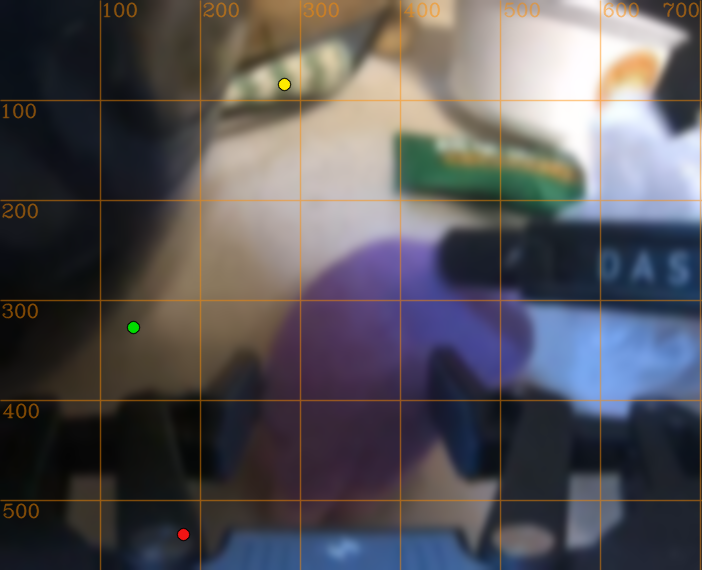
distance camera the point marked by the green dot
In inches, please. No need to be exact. 7
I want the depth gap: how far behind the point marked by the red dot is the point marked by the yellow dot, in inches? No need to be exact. 8
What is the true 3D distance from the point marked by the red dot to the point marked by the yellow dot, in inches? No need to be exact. 9
